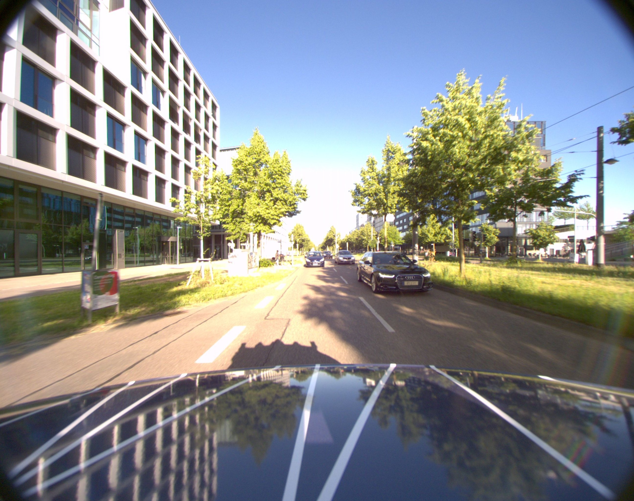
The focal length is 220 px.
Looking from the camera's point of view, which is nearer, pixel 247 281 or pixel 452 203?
pixel 452 203

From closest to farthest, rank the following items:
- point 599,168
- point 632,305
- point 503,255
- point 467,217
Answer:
point 632,305 < point 467,217 < point 599,168 < point 503,255

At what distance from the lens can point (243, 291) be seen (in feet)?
29.0

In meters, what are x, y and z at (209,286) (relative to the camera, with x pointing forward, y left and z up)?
(9.34, 4.55, -1.38)

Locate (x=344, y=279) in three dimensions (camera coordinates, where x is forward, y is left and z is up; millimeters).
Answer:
(12267, -1449, -1468)

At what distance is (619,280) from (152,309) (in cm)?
1910

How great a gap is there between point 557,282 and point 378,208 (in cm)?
1073

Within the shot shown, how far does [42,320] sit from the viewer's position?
18.9 feet

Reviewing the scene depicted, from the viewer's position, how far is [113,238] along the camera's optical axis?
20.8 metres

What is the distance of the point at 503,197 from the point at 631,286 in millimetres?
13935

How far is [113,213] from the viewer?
21356mm

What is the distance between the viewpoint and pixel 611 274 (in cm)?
1142

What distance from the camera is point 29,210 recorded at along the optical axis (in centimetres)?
1510

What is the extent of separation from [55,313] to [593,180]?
25.8 m

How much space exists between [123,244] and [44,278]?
719 centimetres

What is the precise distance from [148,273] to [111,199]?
757 centimetres

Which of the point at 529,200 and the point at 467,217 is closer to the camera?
the point at 467,217

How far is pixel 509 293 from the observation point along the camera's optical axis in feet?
21.2

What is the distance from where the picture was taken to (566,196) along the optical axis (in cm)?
1586

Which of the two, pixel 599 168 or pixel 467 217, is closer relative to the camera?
pixel 467 217

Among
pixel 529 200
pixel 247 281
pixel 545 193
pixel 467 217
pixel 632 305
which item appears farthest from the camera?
pixel 529 200

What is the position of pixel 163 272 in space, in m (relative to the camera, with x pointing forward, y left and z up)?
(19.49, 13.59, -1.69)

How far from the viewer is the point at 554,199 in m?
15.8
